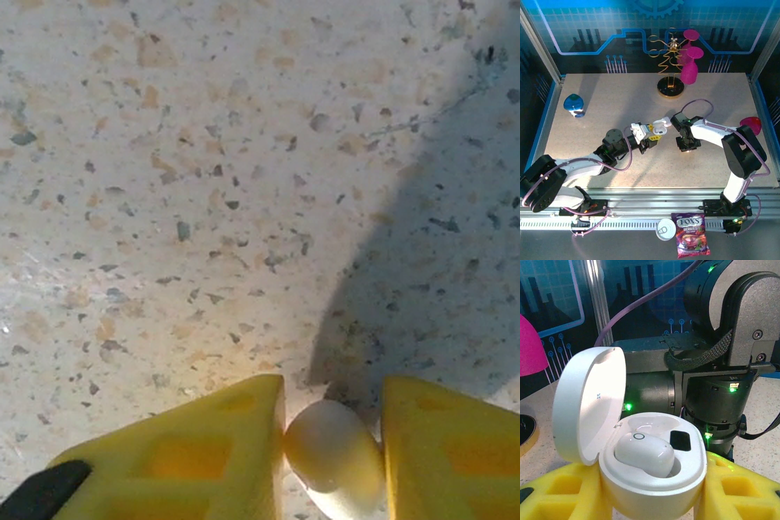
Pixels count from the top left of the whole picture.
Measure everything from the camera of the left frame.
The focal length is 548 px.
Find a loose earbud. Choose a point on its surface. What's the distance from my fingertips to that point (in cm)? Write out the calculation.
Where the fingertips would meet: at (333, 403), depth ≈ 9.3 cm
Loose earbud: at (334, 463), depth ≈ 8.8 cm
Forward = object depth - fingertip depth = 8.8 - 9.3 = -0.5 cm
Right of the fingertips ≈ 0.0 cm
Down from the fingertips ≈ 0.8 cm
Straight-line distance = √(forward² + right² + down²) = √((-0.5)² + 0.0² + 0.8²) = 0.9 cm
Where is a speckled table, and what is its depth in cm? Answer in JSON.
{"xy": [156, 140], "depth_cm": 8.0}
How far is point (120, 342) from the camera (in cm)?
9.0
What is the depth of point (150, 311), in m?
0.089
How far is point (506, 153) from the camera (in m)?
0.086
